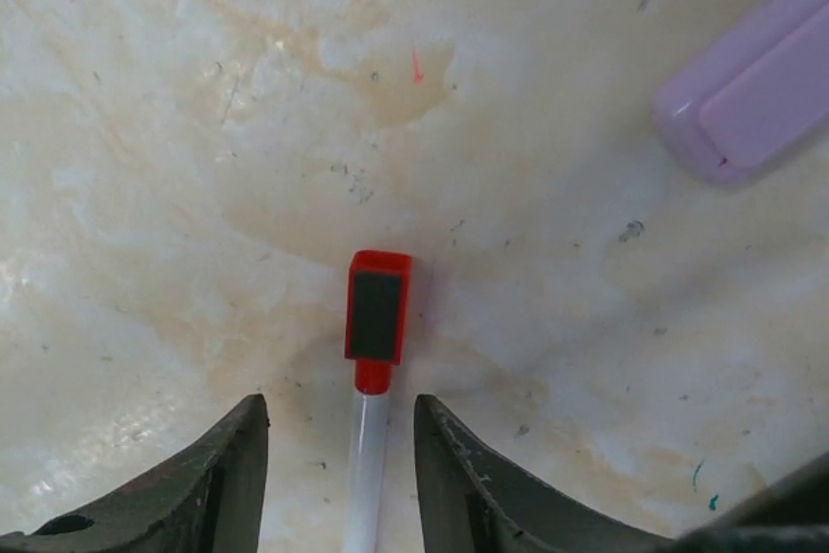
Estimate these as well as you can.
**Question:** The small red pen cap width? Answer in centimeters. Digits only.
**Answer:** 1.3

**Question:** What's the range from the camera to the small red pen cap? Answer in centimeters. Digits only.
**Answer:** 12.9

